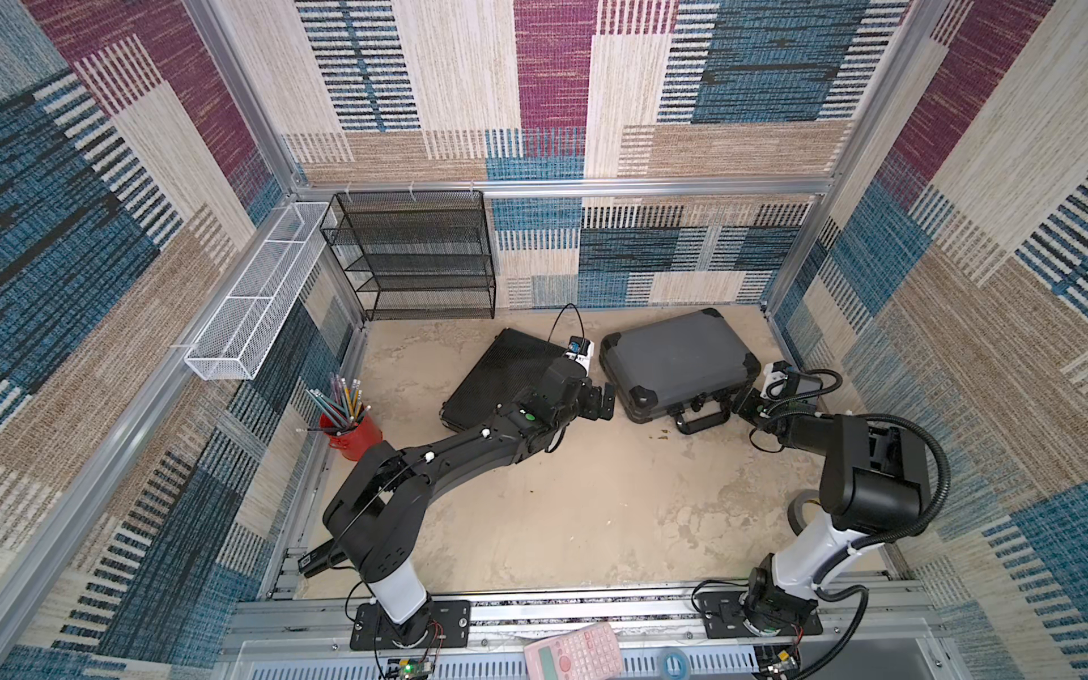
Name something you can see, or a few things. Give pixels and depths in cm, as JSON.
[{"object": "blue tape roll", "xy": [675, 665], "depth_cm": 71.2}, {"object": "bundle of coloured pencils", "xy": [350, 410], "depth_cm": 90.2}, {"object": "black mesh shelf rack", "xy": [402, 255], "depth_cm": 111.3}, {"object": "black stapler", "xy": [335, 551], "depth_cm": 79.7}, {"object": "black poker set case", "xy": [489, 381], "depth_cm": 102.5}, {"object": "pink calculator", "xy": [591, 653], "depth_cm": 71.0}]
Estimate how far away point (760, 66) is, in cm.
79.0
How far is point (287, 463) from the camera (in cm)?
92.4
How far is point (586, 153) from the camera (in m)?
0.916
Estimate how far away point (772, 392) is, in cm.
89.1
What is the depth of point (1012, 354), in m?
0.610
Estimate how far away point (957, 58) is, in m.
0.682
